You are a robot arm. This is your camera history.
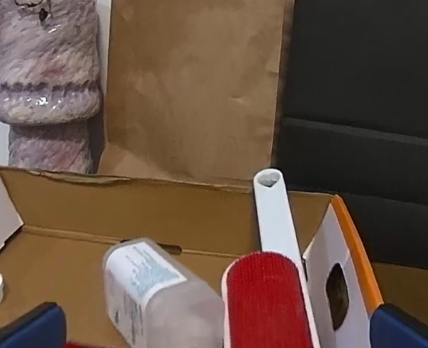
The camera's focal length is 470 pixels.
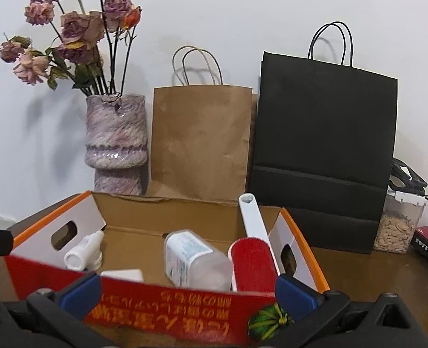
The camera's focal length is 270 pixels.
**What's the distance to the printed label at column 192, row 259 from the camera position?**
Estimated at 10.0 inches.

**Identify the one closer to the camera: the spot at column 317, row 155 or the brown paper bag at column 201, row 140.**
The spot at column 317, row 155 is closer to the camera.

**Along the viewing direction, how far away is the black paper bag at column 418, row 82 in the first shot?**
Approximately 15.3 inches.

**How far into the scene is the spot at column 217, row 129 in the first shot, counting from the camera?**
Estimated at 18.9 inches.

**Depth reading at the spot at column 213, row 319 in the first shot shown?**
It's 10.0 inches away.

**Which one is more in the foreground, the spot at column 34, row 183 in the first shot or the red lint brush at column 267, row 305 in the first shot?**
The red lint brush at column 267, row 305 in the first shot sits closer.

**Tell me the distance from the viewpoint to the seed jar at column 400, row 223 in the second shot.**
Estimated at 16.5 inches.

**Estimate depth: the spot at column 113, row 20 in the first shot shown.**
Roughly 20.4 inches from the viewpoint.

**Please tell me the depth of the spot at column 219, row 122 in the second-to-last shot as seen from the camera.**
That's 18.9 inches.

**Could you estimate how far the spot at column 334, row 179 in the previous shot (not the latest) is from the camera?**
About 16.9 inches.

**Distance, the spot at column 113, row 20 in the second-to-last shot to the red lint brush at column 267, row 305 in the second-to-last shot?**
I'd say 15.3 inches.

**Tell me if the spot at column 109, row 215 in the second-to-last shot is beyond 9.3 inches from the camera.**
yes

